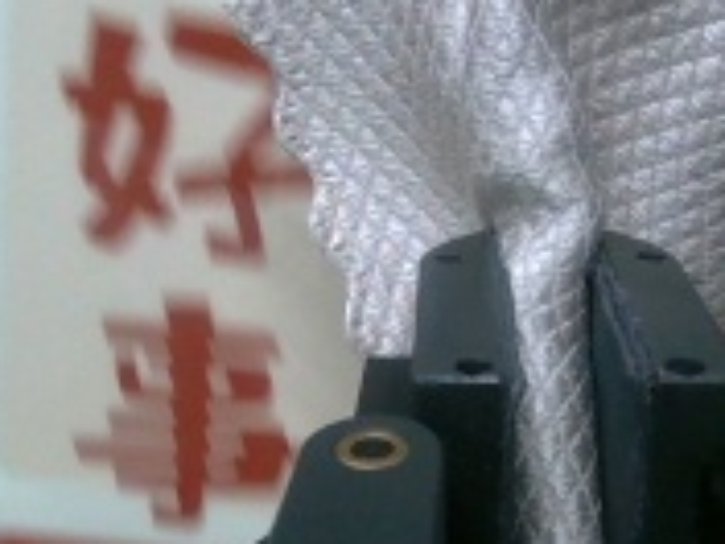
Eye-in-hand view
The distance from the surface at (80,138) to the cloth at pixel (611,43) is 10.5cm.
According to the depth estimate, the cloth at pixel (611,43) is 9.7cm from the camera.
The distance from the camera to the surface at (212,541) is 18.4cm.
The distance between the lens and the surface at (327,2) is 10.8cm.
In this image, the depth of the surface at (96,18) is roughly 16.2cm.
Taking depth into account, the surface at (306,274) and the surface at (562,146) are 7.8cm apart.
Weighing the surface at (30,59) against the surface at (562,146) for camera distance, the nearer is the surface at (562,146).
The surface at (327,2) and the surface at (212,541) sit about 11.8cm from each other.
